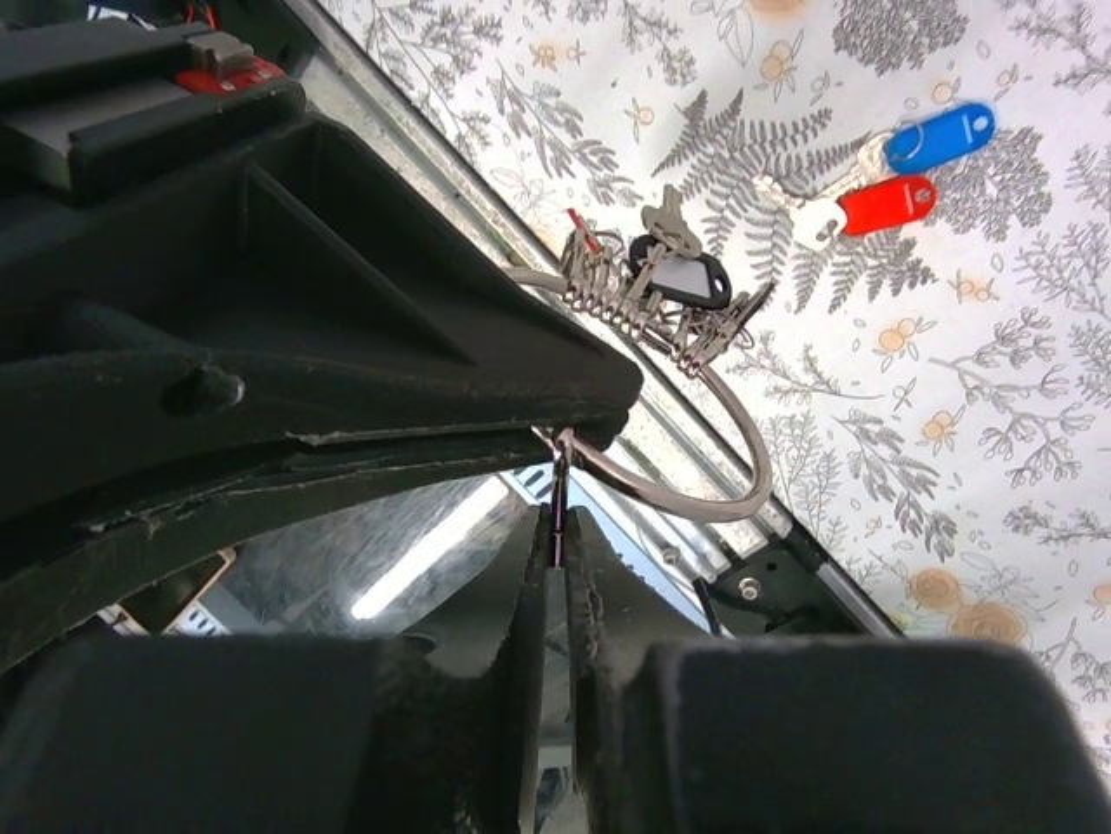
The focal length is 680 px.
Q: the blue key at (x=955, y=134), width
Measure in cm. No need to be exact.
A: 2 cm
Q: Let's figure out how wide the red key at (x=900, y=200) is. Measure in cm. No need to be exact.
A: 2 cm
